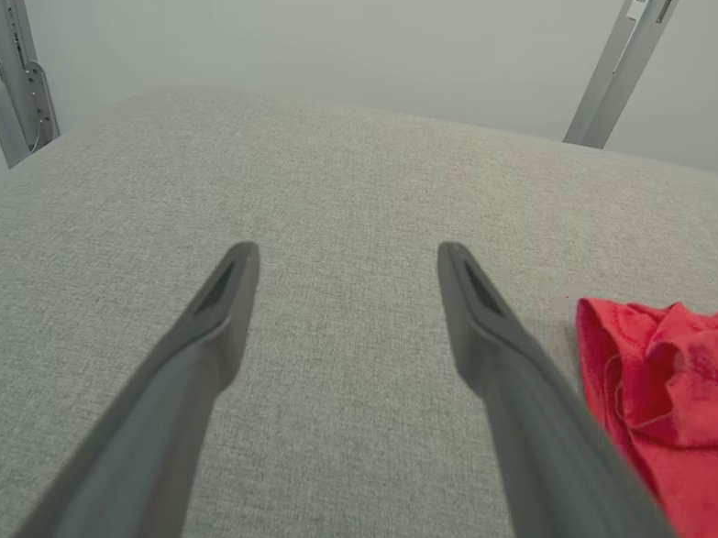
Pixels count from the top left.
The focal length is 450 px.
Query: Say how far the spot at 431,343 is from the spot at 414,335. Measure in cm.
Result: 0.9 cm
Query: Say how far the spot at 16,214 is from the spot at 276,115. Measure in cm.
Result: 23.3 cm
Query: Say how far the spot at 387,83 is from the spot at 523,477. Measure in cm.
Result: 75.1 cm
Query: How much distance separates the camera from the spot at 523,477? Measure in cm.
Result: 6.8 cm
